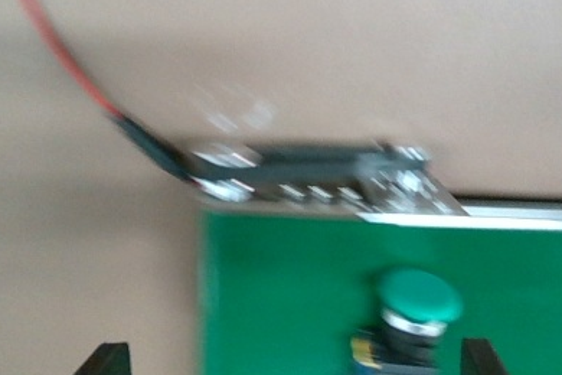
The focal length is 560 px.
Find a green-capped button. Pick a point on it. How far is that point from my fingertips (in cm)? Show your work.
Where the fingertips would meet: pixel (299, 353), depth ~ 16.4 cm
Green-capped button: pixel (418, 294), depth ~ 28.5 cm
Ahead = object depth - fingertip depth = 28.5 - 16.4 = 12.1 cm
Right of the fingertips ~ 5.3 cm
Down from the fingertips ~ 1.6 cm
Straight-line distance = sqrt(ahead**2 + right**2 + down**2) = sqrt(12.1**2 + 5.3**2 + 1.6**2) = 13.3 cm
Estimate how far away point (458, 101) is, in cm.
34.4
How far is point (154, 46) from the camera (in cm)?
31.3
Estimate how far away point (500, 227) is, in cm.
28.9
